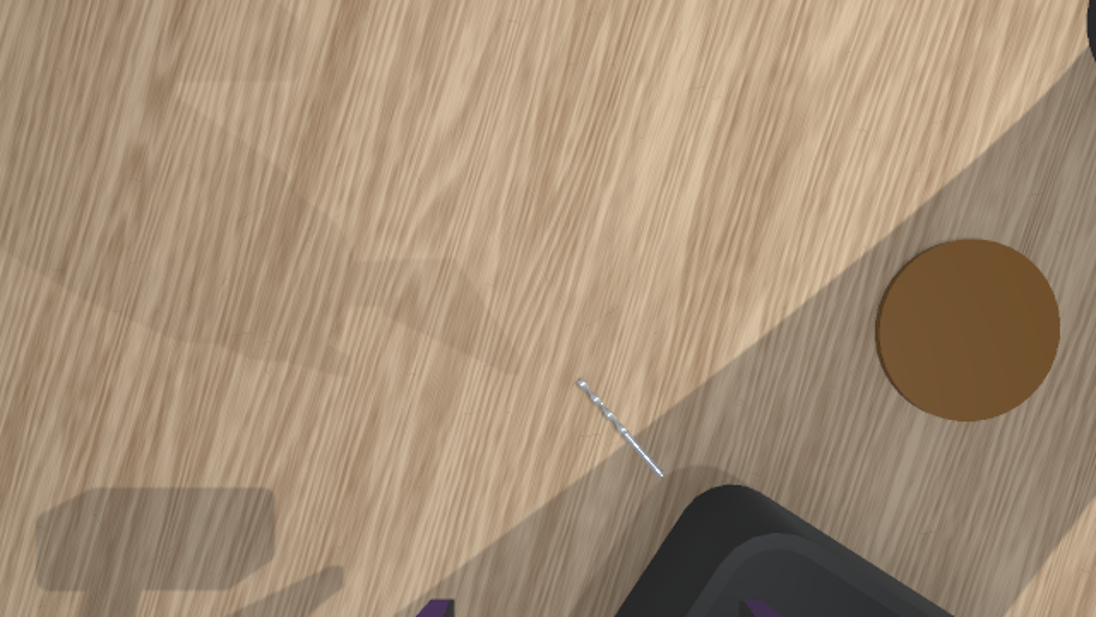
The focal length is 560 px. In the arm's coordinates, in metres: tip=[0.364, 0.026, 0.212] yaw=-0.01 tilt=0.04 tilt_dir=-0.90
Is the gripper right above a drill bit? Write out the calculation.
Drill bit: pixel (622, 431)
Where the gripper would land: (565, 436)
Gap right in the image ≈ 0.029 m
Gap up in the image ≈ 0.003 m
Image right, in the arm's axes = (cos(yaw), sin(yaw)) = (cos(-0.01), sin(-0.01)) = (1.000, -0.010)
Image up, in the arm's axes = (-sin(yaw), cos(yaw)) = (0.010, 1.000)
Move = gap right * image right + gap up * image up = 0.029 * (1.000, -0.010) + 0.003 * (0.010, 1.000) = (0.029, 0.003) m
Goal = tip + move = (0.364, 0.026) + (0.029, 0.003) = (0.393, 0.029) m
Length of the move = sqrt(0.029^2 + 0.003^2) = 0.029 m
Lined up (within 0.02 m)? 0.029 >= 0.02, so no
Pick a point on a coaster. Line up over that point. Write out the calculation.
Coaster: pixel (968, 329)
Where the gripper would land: (565, 436)
Gap right in the image ≈ 0.207 m
Gap up in the image ≈ 0.054 m
Image right, in the arm's axes = (cos(yaw), sin(yaw)) = (cos(-0.01), sin(-0.01)) = (1.000, -0.010)
Image up, in the arm's axes = (-sin(yaw), cos(yaw)) = (0.010, 1.000)
Move = gap right * image right + gap up * image up = 0.207 * (1.000, -0.010) + 0.054 * (0.010, 1.000) = (0.208, 0.052) m
Goal = tip + move = (0.364, 0.026) + (0.208, 0.052) = (0.572, 0.078) m
Length of the move = sqrt(0.208^2 + 0.052^2) = 0.214 m
Lined up already (within 0.02 m)? 0.214 >= 0.02, so no
